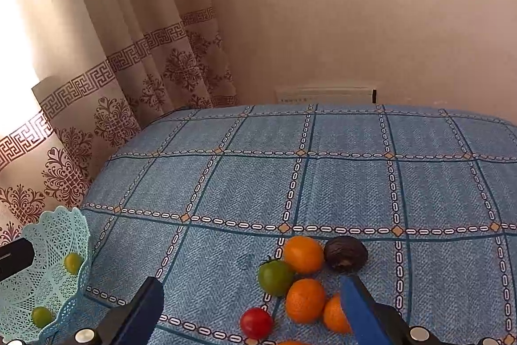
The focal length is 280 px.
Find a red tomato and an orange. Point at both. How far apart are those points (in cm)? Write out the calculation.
Red tomato: pixel (255, 323), depth ≈ 21.9 cm
Orange: pixel (304, 302), depth ≈ 21.1 cm
Difference in the image plane ≈ 4.5 cm
Depth difference = 21.9 − 21.1 = 0.8 cm
Distance = √(difference in the image plane² + depth difference²) = √(4.5² + 0.8²) = 4.6 cm
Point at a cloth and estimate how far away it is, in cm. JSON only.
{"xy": [463, 216], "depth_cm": 24.5}
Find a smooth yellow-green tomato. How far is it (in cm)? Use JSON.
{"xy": [72, 260], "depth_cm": 30.3}
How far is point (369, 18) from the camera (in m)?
0.74
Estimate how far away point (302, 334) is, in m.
0.22
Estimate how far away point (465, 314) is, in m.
0.18
